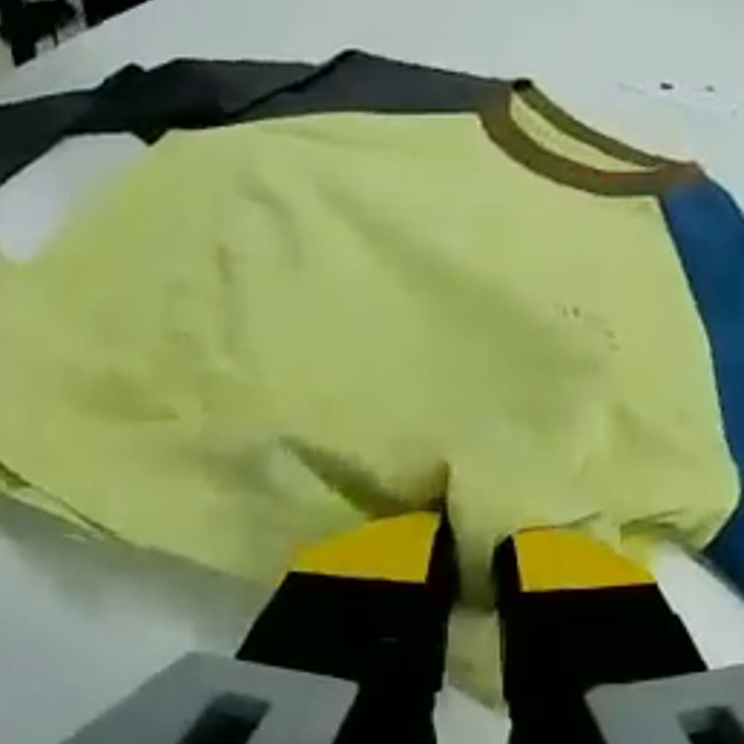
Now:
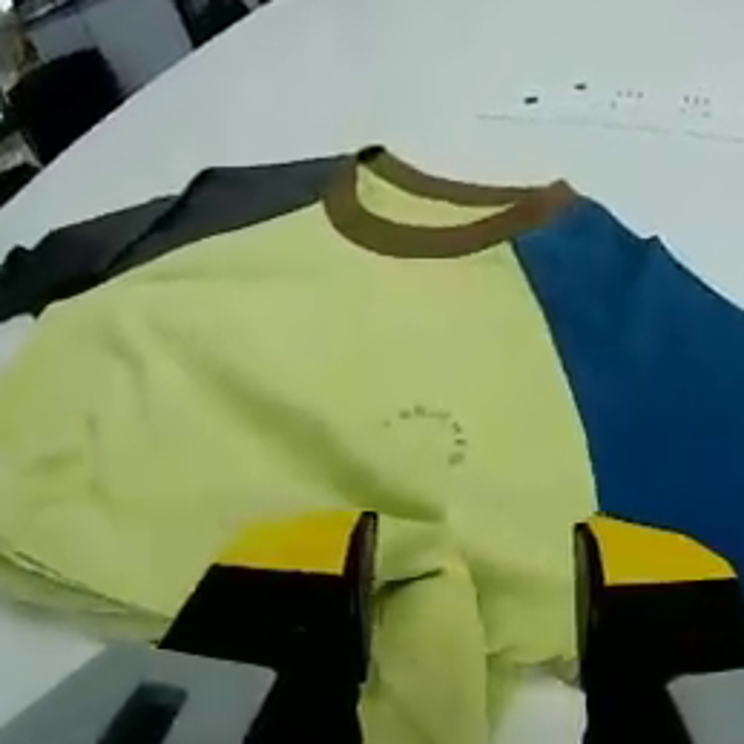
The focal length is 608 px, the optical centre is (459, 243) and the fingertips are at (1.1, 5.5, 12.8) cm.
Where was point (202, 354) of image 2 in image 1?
[355, 216]
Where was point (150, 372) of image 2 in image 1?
[297, 220]
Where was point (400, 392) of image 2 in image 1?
[556, 293]
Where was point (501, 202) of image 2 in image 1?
[643, 163]
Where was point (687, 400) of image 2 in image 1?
out of view
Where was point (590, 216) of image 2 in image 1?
[718, 198]
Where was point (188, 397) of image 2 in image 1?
[341, 251]
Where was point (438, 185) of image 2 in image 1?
[585, 131]
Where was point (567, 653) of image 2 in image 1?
[704, 526]
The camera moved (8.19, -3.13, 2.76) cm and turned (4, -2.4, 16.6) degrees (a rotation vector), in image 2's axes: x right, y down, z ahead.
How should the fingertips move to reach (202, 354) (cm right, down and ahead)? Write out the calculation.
In image 1: (355, 216)
Lens distortion: too large to triangulate
Estimated depth ≈ 25.8 cm
Right of the camera ≈ -11.8 cm
Down from the camera ≈ 5.1 cm
Offset = (right, down, depth) − fingertips = (-11.8, 5.1, 25.8) − (1.1, 5.5, 12.8) = (-12.9, -0.4, 13.0) cm
If I closed now, would that point be between the fingertips? no
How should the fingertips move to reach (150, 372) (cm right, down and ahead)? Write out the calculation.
In image 1: (297, 220)
Lens distortion: too large to triangulate
Estimated depth ≈ 25.6 cm
Right of the camera ≈ -14.6 cm
Down from the camera ≈ 6.1 cm
Offset = (right, down, depth) − fingertips = (-14.6, 6.1, 25.6) − (1.1, 5.5, 12.8) = (-15.7, 0.6, 12.8) cm
If I closed now, would that point be between the fingertips? no
